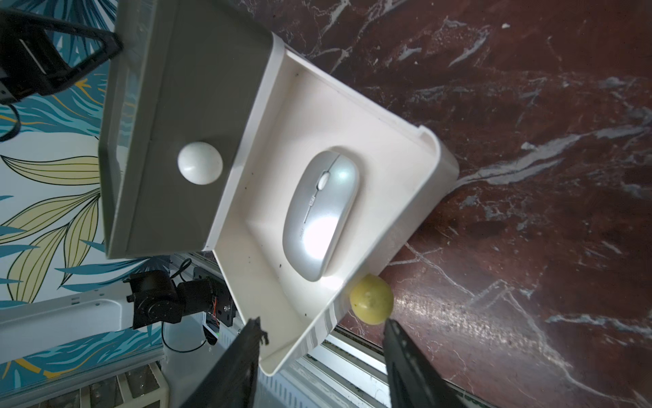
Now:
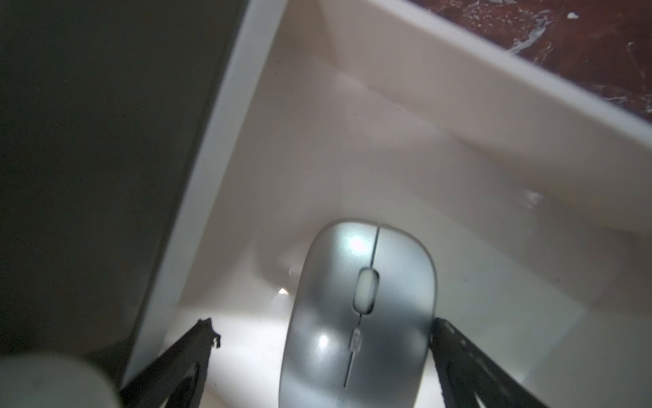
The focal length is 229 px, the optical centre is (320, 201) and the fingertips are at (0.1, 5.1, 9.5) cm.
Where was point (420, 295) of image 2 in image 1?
[347, 178]
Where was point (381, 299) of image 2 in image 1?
[329, 182]
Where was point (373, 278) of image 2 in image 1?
[327, 175]
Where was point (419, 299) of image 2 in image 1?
[346, 179]
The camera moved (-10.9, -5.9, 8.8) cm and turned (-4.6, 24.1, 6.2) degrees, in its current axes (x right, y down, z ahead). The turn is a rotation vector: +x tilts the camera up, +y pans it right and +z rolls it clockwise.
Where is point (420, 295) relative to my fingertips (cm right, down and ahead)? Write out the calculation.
Same point in image 1: (347, 178)
Lens distortion: small
Corrected for the turn = (347, 178) rotated by (4.6, -24.1, -6.2) degrees = (244, 160)
Disparity in x = 244 − 420 = -176 px
Pixels from centre = 244 − 320 = -76 px
Depth = (focal length × move right − pixels from centre × move ahead) ÷ disparity = (229 × (-10.9) − (-76) × 8.8) ÷ (-176) = (-2496.1 − (-668.8)) ÷ (-176) = -1827.3 ÷ (-176) = 10.4 cm
Right of the camera ≈ 4.6 cm
Down from the camera ≈ 4.0 cm
From the fingertips = (right, down, depth) − fingertips = (4.6, 4.0, 10.4) − (0.1, 5.1, 9.5) = (4.5, -1.1, 0.9) cm
Between the fingers? maybe
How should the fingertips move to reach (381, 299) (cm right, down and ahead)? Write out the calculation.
Same point in image 1: (329, 182)
Lens distortion: small
Corrected for the turn = (329, 182) rotated by (4.6, -24.1, -6.2) degrees = (224, 165)
Disparity in x = 224 − 381 = -157 px
Pixels from centre = 224 − 320 = -96 px
Depth = (focal length × move right − pixels from centre × move ahead) ÷ disparity = (229 × (-10.9) − (-96) × 8.8) ÷ (-157) = (-2496.1 − (-844.8)) ÷ (-157) = -1651.3 ÷ (-157) = 10.5 cm
Right of the camera ≈ 2.8 cm
Down from the camera ≈ 4.3 cm
From the fingertips = (right, down, depth) − fingertips = (2.8, 4.3, 10.5) − (0.1, 5.1, 9.5) = (2.7, -0.8, 1.0) cm
Between the fingers? maybe
